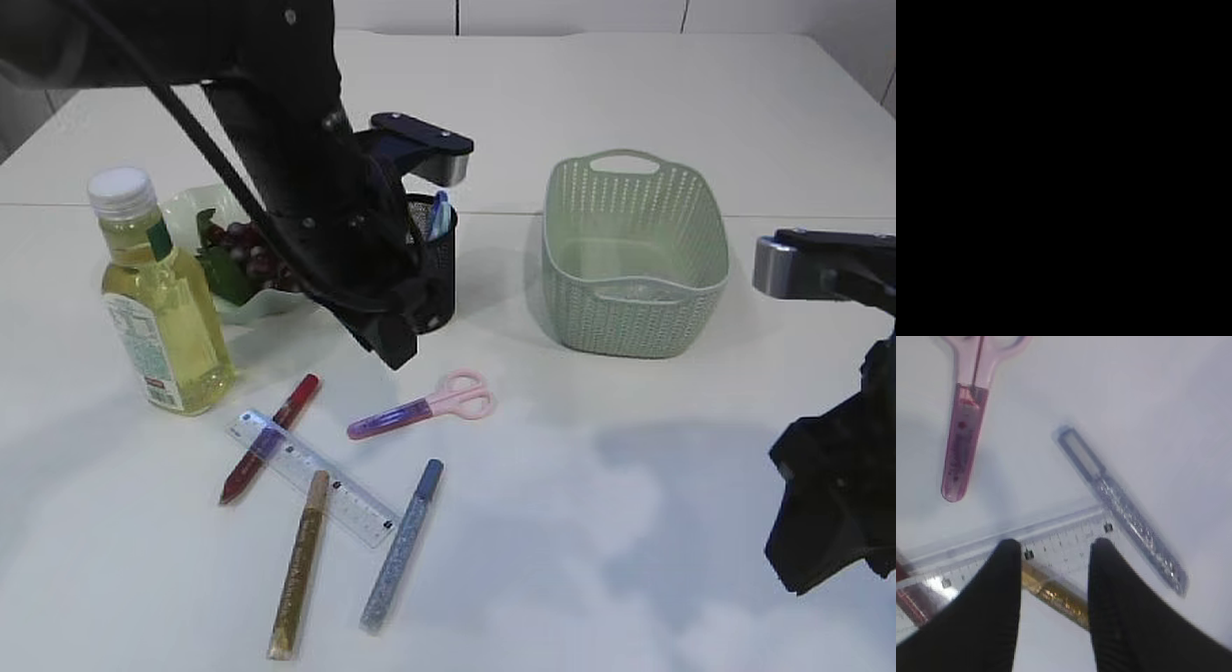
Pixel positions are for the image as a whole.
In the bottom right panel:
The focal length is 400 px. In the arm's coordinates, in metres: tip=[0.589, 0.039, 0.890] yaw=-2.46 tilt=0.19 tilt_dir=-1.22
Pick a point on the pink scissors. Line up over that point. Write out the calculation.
Pink scissors: at (972, 384)
Where the gripper would land: (1040, 474)
Offset right in the image: about -0.038 m
Offset up in the image: about 0.053 m
Image right, in the arm's axes = (cos(yaw), sin(yaw)) = (cos(-2.46), sin(-2.46)) = (-0.777, -0.630)
Image up, in the arm's axes = (-sin(yaw), cos(yaw)) = (0.630, -0.777)
Move = offset right * image right + offset up * image up = -0.038 * (-0.777, -0.630) + 0.053 * (0.630, -0.777) = (0.063, -0.017) m
Target = tip + move = (0.589, 0.039) + (0.063, -0.017) = (0.652, 0.022) m
Length of the move = sqrt(0.063^2 + (-0.017)^2) = 0.065 m
Lined up before moving (within 0.02 m)? 0.065 >= 0.02, so no
